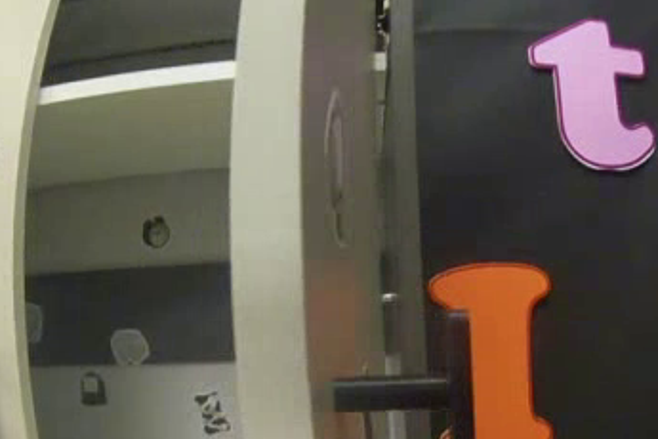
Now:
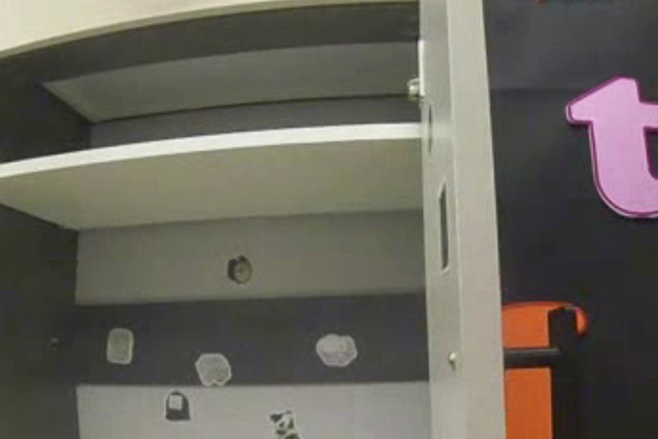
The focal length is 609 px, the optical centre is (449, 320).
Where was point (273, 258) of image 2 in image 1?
[191, 218]
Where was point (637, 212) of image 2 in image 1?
[606, 164]
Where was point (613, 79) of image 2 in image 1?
[581, 22]
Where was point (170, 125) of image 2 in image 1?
[83, 74]
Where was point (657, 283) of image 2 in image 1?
[625, 243]
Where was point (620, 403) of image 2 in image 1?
[584, 375]
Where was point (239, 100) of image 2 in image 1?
[157, 43]
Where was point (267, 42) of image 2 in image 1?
out of view
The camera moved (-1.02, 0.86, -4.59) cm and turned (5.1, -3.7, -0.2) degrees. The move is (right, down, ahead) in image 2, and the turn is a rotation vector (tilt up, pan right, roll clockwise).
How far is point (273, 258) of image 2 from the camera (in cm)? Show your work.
In image 1: (191, 218)
Lens distortion: too large to triangulate
Estimated depth ≈ 36.8 cm
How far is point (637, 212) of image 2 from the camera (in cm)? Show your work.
In image 1: (606, 164)
Lens distortion: too large to triangulate
Estimated depth ≈ 48.0 cm
